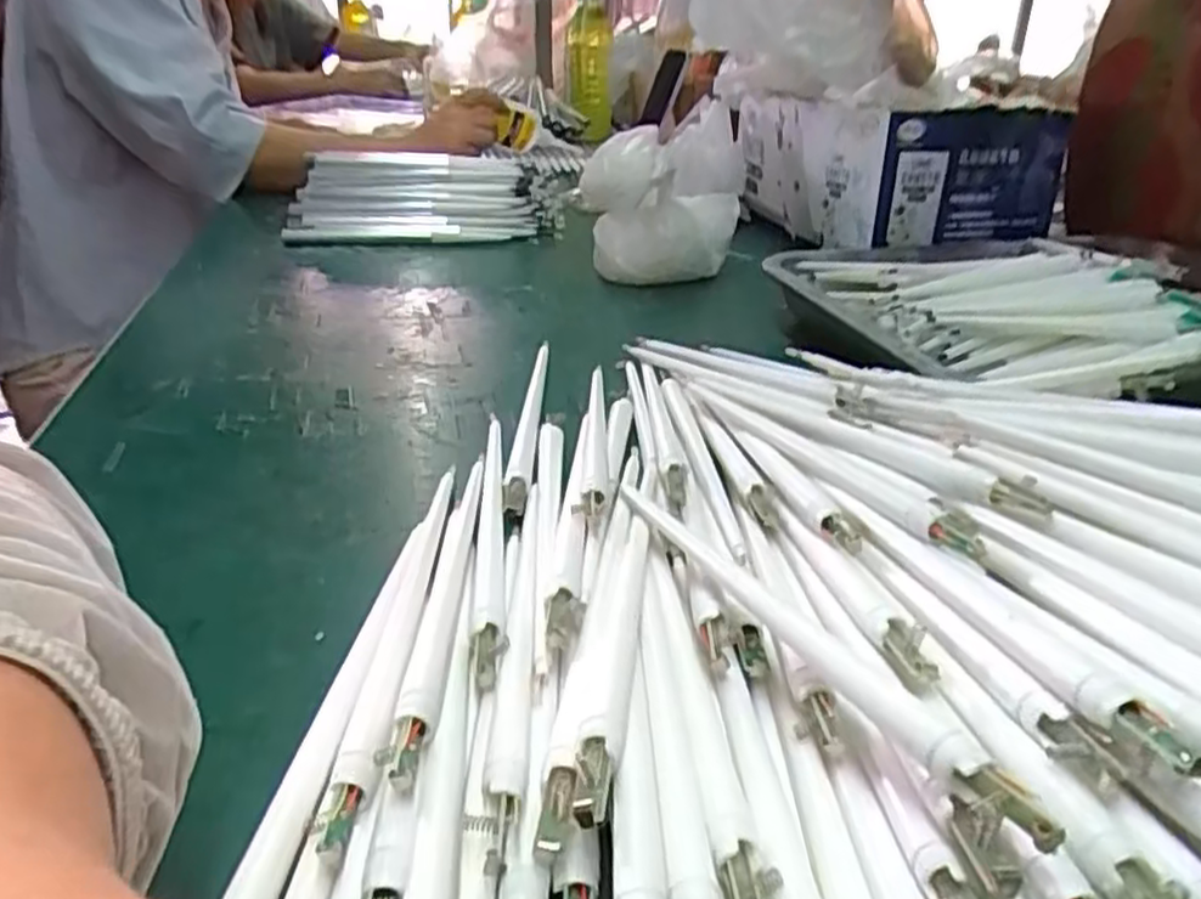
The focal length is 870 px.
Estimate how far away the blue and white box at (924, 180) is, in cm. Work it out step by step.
Edges: (744, 169), (1062, 182)
Physical span ≈ 28.4 cm
Span in pixels = sqrt((1062 - 744)^2 + (182 - 169)^2) = 318 px
Distance = focal length * physical span / span in pixels = 870 * 28.4 / 318 = 77.7 cm
